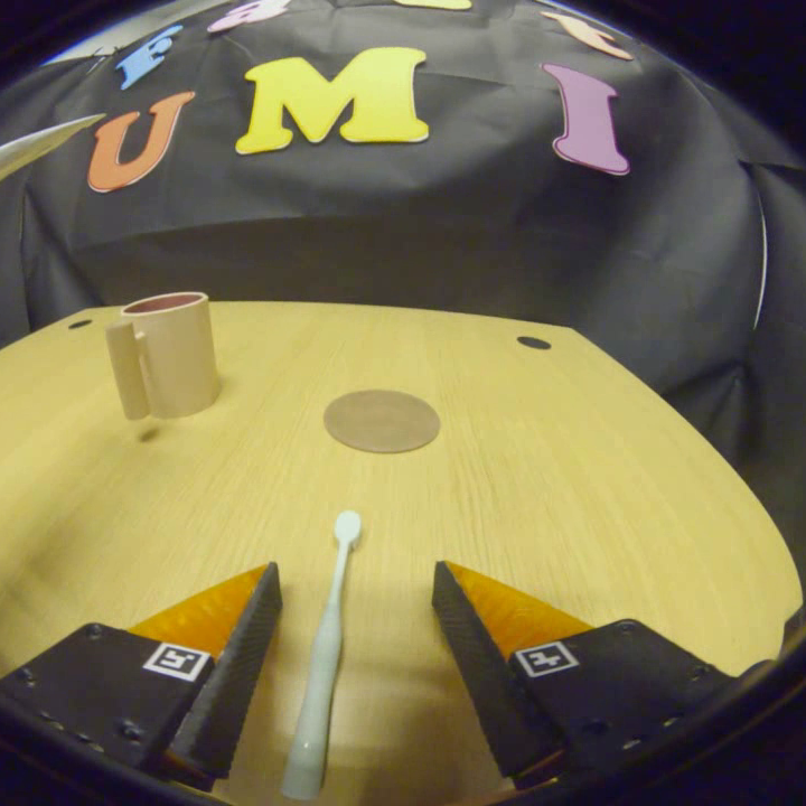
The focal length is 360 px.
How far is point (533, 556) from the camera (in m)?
0.162
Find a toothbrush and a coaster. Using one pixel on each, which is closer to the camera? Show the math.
Toothbrush: at (326, 649), depth ≈ 11.3 cm
Coaster: at (381, 421), depth ≈ 28.1 cm
Comparison: 11.3 < 28.1
Answer: toothbrush
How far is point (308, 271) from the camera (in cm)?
60.5
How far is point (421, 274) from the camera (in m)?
0.570
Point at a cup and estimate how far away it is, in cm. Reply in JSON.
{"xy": [165, 355], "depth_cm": 23.8}
